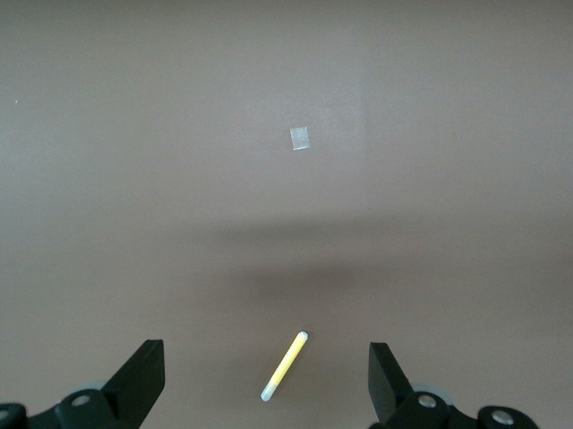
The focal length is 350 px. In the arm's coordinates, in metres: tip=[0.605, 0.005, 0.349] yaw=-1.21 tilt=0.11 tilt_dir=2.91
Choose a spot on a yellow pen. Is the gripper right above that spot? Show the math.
Yellow pen: at (284, 365)
Where the gripper would land: (296, 217)
Gap right in the image ≈ -0.023 m
Gap up in the image ≈ -0.235 m
Image right, in the arm's axes = (cos(yaw), sin(yaw)) = (cos(-1.21), sin(-1.21)) = (0.353, -0.936)
Image up, in the arm's axes = (-sin(yaw), cos(yaw)) = (0.936, 0.353)
Move = gap right * image right + gap up * image up = -0.023 * (0.353, -0.936) + (-0.235) * (0.936, 0.353) = (-0.228, -0.061) m
New position = tip + move = (0.605, 0.005) + (-0.228, -0.061) = (0.377, -0.056) m
Length of the move = sqrt((-0.228)^2 + (-0.061)^2) = 0.236 m
Lined up (within 0.02 m)? 0.236 >= 0.02, so no
